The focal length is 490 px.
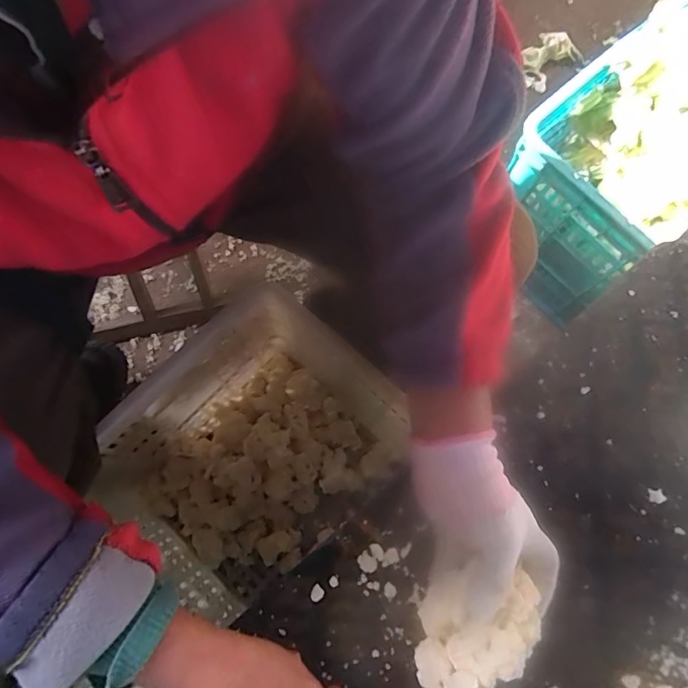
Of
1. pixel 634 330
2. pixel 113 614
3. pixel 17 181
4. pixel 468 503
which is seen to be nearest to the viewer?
pixel 17 181

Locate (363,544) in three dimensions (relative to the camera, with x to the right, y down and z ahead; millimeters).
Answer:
(17, 173, 421)

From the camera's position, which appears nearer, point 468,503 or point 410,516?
point 468,503

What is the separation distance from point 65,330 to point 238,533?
43.2cm

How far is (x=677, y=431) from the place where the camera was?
451 millimetres

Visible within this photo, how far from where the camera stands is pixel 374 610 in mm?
406

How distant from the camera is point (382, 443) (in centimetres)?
77.8

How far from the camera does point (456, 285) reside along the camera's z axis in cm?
31.9

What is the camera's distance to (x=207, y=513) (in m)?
0.710

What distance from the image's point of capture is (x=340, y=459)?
0.765 metres

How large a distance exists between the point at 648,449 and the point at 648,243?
0.301 meters

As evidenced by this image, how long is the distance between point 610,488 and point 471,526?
183 millimetres

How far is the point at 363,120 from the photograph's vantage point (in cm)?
28.6

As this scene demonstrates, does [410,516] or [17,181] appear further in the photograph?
[410,516]

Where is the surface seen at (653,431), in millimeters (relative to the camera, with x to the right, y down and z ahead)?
(286, 81, 451)

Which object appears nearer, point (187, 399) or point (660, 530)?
point (660, 530)

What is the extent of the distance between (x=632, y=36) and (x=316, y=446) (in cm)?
75.7

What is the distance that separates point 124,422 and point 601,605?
1.626 feet

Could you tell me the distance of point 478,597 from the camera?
1.068 feet

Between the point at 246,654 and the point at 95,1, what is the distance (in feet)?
1.039

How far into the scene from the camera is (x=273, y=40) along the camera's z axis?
0.213 metres

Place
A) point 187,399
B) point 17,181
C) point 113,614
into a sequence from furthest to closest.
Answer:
1. point 187,399
2. point 113,614
3. point 17,181

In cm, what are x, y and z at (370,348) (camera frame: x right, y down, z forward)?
(2.9, 0.5, 53.6)
